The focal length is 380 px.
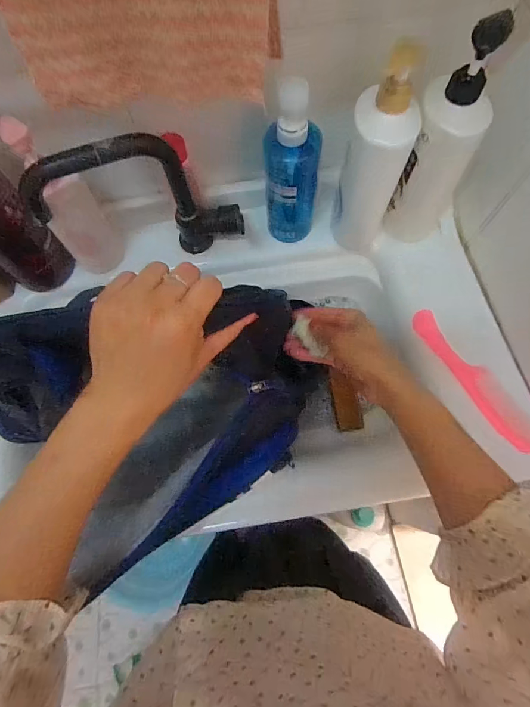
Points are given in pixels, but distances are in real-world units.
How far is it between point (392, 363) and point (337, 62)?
13.41 inches

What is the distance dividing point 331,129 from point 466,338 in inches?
13.21

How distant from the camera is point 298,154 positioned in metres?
0.452

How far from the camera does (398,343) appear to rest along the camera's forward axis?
0.592 metres

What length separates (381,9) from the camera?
1.175ft

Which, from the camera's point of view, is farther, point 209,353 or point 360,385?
point 360,385

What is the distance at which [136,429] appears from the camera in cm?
26.4

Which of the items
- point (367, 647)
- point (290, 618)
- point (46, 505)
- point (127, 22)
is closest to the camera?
point (46, 505)

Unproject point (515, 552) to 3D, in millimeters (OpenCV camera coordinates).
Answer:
(175, 137, 289)

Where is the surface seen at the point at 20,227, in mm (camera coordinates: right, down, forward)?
(-311, -161, 462)

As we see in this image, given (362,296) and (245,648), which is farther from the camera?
(362,296)

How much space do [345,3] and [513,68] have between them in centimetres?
21.0

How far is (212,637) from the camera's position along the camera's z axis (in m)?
0.316

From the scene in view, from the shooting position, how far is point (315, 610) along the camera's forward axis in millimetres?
389

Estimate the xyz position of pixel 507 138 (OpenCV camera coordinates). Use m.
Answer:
(0.291, -0.260, 0.450)

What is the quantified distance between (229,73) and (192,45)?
4.1 cm

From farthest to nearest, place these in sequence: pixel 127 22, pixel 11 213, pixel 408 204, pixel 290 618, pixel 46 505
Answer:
pixel 408 204
pixel 11 213
pixel 290 618
pixel 127 22
pixel 46 505

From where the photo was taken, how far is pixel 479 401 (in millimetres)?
508

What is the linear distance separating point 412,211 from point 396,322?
0.164 metres

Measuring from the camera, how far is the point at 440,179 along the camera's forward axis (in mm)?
467

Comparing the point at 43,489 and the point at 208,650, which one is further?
the point at 208,650

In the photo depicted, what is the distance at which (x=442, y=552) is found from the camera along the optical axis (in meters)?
0.346

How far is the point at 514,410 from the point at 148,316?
0.475m
